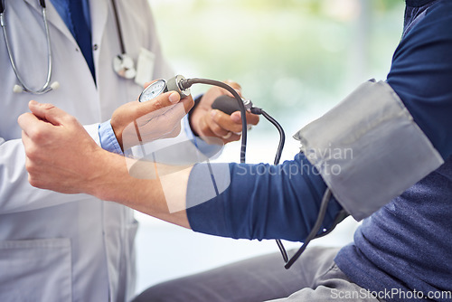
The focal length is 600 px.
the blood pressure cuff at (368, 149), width roughly 163mm
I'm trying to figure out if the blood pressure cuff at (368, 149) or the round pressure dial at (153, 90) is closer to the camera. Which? The blood pressure cuff is in front.
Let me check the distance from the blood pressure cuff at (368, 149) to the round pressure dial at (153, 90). Somewhere around 340mm.
